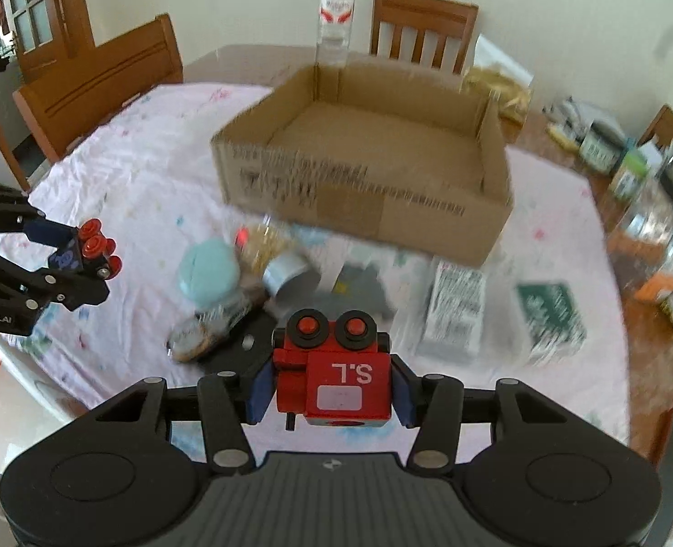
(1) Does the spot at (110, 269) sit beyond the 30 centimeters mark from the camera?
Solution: Nope.
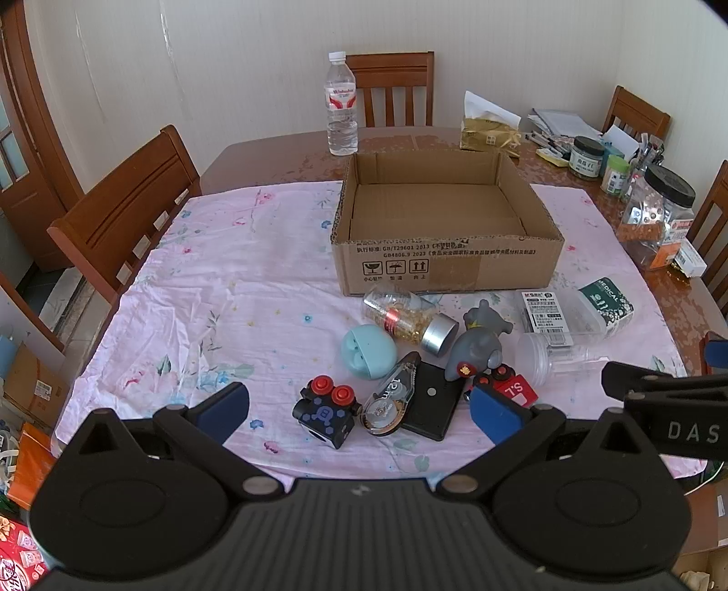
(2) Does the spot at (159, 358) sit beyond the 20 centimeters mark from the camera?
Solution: Yep.
